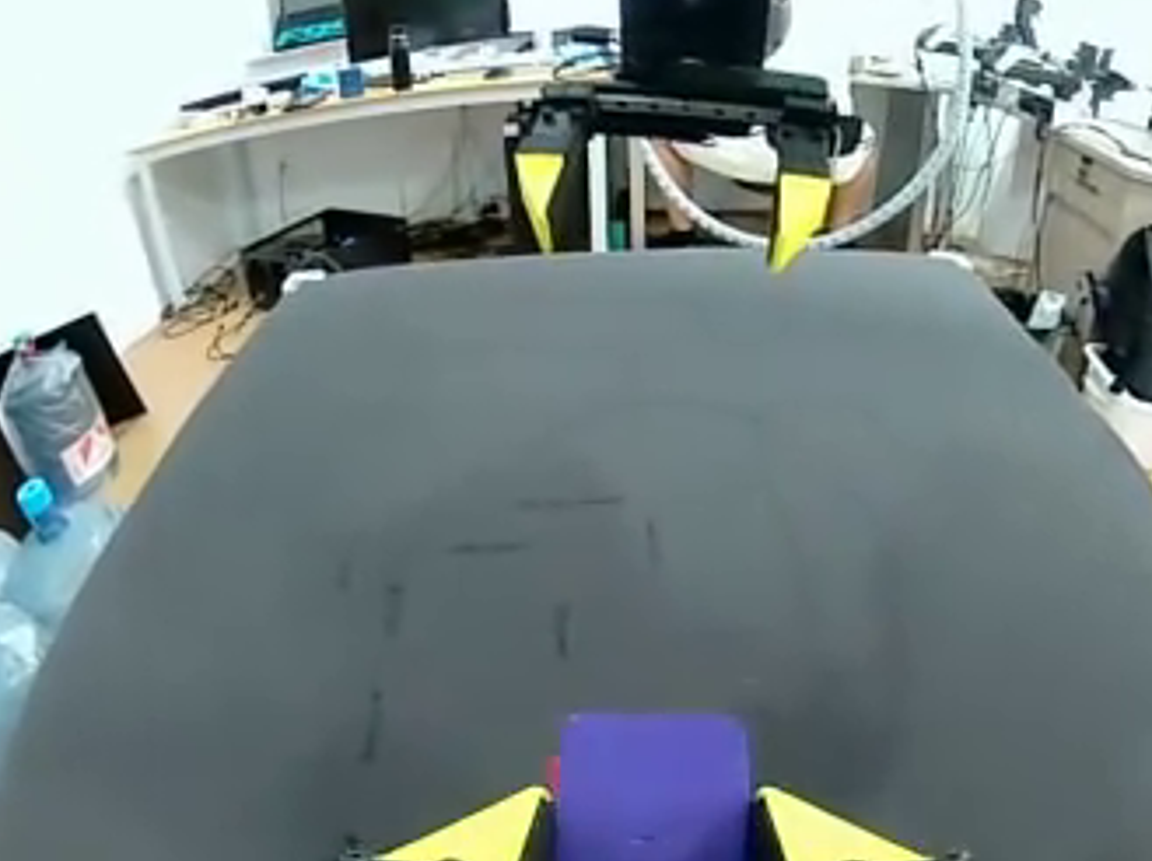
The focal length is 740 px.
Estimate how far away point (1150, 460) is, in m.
1.620
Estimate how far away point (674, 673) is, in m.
0.320
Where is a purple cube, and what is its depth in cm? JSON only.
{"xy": [653, 810], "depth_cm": 10.2}
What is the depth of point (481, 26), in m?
2.307
